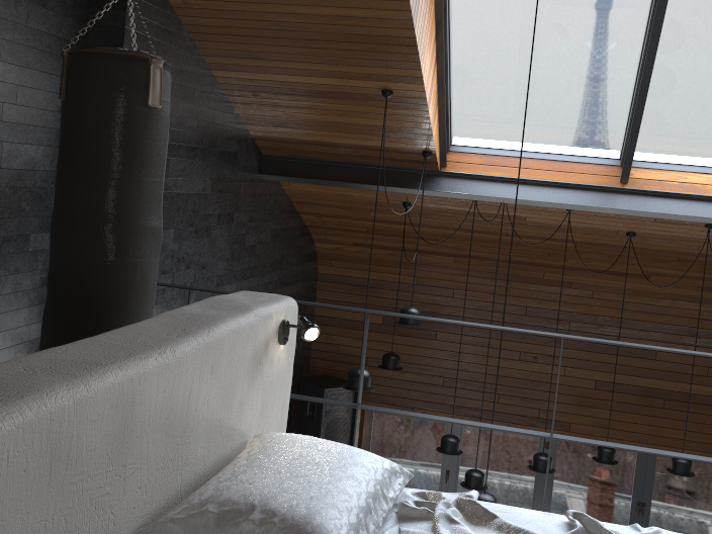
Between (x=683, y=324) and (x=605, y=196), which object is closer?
(x=605, y=196)

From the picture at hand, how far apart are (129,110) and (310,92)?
2.50m

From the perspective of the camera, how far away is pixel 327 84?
561cm

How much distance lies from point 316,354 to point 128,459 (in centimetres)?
732

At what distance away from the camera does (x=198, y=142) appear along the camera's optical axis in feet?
18.4

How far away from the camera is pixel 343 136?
633cm

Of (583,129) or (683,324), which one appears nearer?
(583,129)

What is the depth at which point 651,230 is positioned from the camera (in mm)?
7104

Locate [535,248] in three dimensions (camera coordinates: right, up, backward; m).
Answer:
(1.59, 0.17, -8.00)

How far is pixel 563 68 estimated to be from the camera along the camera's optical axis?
5.96m

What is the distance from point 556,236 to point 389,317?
213 cm

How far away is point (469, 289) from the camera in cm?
885

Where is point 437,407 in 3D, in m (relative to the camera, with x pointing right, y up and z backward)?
(0.81, -1.39, -9.03)

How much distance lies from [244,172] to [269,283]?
128 centimetres

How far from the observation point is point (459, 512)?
2535 mm

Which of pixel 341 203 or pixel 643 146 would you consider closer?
pixel 643 146

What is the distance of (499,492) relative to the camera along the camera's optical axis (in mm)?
9449

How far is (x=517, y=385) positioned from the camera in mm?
8850

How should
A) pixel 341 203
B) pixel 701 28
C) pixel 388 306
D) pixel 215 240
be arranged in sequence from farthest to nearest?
pixel 388 306 → pixel 341 203 → pixel 215 240 → pixel 701 28

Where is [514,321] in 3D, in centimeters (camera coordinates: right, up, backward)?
(154, -52, -880)

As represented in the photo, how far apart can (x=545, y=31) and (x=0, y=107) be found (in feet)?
11.3

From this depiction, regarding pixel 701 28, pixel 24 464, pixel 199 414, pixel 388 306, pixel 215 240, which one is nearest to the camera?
pixel 24 464

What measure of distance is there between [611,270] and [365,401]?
2.76 m
